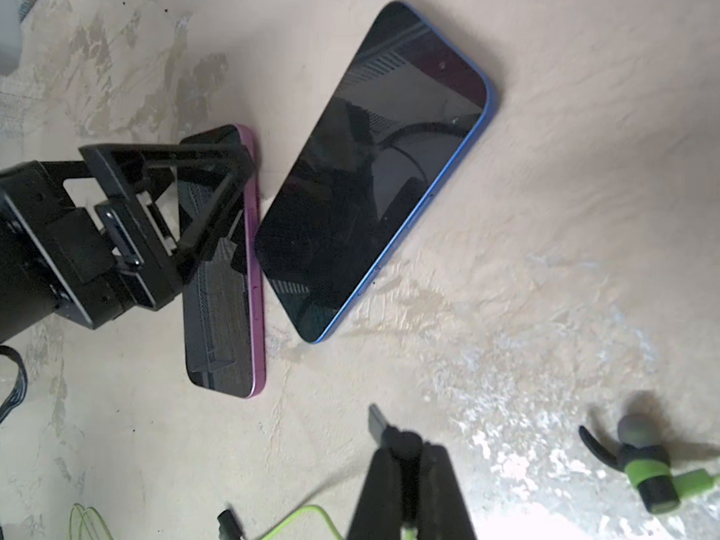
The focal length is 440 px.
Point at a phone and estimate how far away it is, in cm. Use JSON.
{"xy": [409, 108], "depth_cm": 19.1}
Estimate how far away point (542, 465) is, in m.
0.163
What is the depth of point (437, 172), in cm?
18.3
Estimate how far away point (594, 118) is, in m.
0.153
